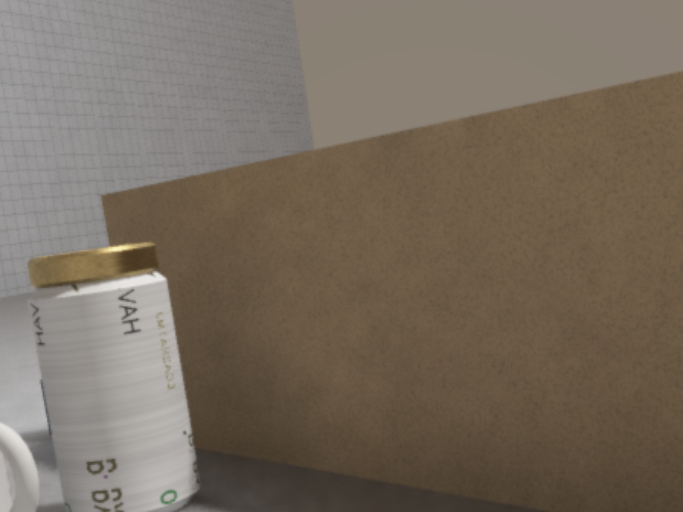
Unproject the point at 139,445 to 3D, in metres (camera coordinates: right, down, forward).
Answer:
(-0.098, 0.092, 0.505)

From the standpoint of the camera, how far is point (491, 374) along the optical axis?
0.441 m

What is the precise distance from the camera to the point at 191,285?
63.7 centimetres

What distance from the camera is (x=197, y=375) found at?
0.649 metres

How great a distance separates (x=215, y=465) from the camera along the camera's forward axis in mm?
606

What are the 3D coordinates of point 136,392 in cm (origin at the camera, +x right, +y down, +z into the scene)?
(-9.9, 6.6, 50.5)

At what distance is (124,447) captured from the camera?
0.503m

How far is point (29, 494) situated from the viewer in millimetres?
454

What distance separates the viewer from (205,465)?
2.004ft

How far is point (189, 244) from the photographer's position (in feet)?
2.071

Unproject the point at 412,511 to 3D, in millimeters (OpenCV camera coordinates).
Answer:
(32, 115, 456)

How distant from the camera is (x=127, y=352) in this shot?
50.4 cm
